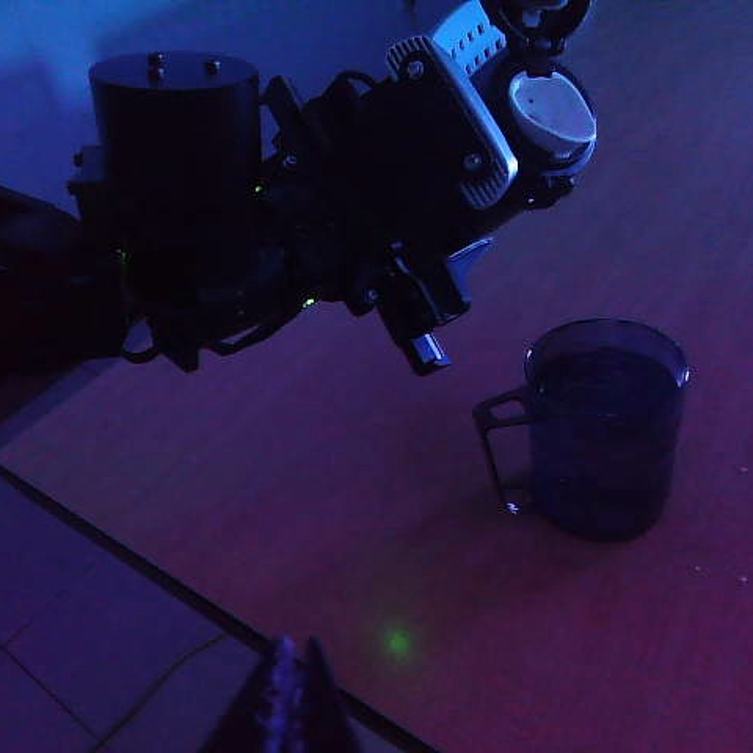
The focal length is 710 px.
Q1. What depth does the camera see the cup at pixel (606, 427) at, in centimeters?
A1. The cup at pixel (606, 427) sits about 33.9 cm away.

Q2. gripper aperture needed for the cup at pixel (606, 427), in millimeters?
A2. I'd say 100 mm.

